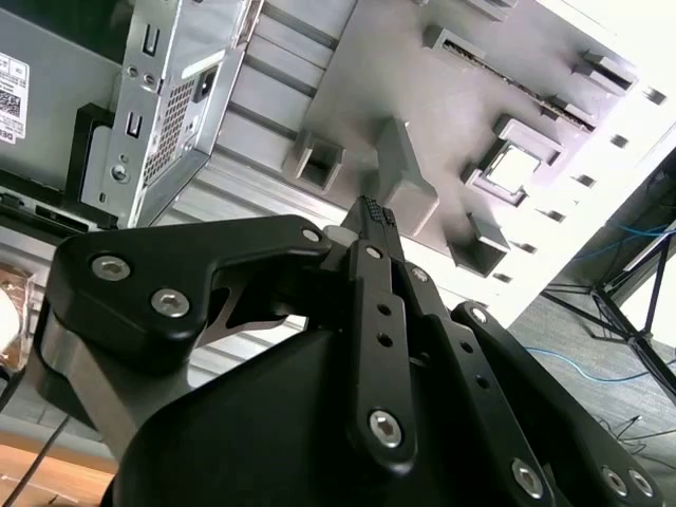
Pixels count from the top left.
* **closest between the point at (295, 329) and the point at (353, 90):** the point at (353, 90)
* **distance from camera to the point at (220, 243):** 0.09 m
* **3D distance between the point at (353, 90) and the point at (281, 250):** 0.27 m
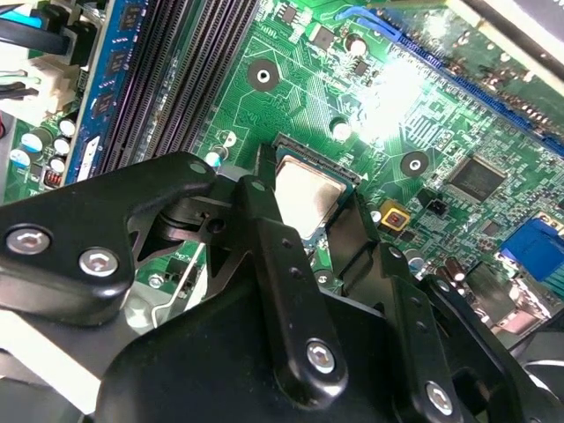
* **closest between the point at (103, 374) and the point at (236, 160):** the point at (103, 374)
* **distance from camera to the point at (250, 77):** 0.13 m
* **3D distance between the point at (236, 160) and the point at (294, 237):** 0.07 m
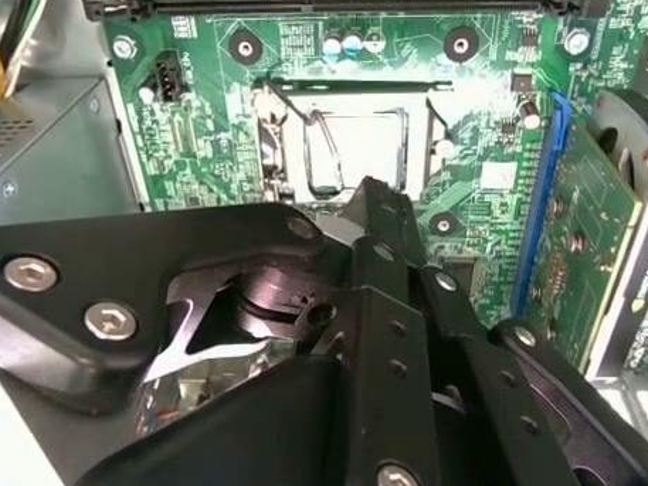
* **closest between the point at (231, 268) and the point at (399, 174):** the point at (231, 268)
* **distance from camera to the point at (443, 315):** 0.11 m
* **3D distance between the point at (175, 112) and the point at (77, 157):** 0.04 m
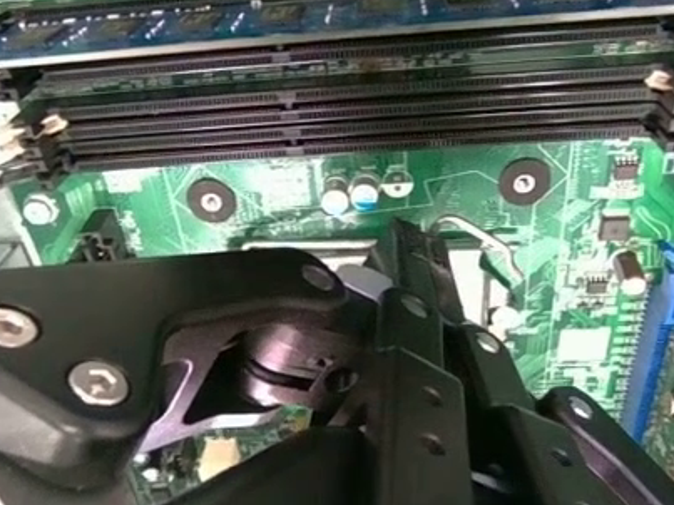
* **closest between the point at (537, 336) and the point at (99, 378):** the point at (99, 378)
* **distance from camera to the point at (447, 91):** 0.14 m
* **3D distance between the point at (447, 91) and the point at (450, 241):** 0.04 m
